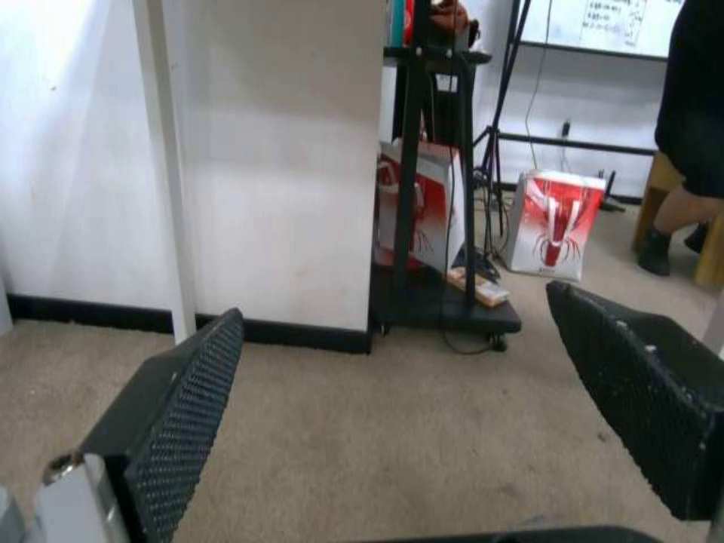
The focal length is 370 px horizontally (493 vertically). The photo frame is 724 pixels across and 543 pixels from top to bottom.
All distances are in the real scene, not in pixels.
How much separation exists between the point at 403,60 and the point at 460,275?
0.502 m

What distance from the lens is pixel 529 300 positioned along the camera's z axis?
128.9cm

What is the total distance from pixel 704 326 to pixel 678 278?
1.468ft

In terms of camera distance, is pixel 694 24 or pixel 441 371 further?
pixel 694 24

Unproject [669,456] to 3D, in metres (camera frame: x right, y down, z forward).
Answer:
(0.060, 0.026, 0.072)

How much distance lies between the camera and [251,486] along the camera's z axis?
24.00 inches

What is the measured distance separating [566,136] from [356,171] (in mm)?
2523

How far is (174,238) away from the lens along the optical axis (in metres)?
0.769

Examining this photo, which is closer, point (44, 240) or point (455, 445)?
point (455, 445)

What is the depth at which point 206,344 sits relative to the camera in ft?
0.301

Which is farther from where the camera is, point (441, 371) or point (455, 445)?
point (441, 371)

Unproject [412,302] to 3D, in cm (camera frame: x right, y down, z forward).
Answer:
(13.4, 4.8, 100.8)

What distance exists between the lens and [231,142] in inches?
31.32

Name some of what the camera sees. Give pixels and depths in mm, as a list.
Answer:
- black stand (445, 301): 1034 mm

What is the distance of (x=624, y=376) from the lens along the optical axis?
0.272 feet

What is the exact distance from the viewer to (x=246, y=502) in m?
0.585

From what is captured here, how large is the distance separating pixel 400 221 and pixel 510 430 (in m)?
0.453

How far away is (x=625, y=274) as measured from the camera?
62.99 inches
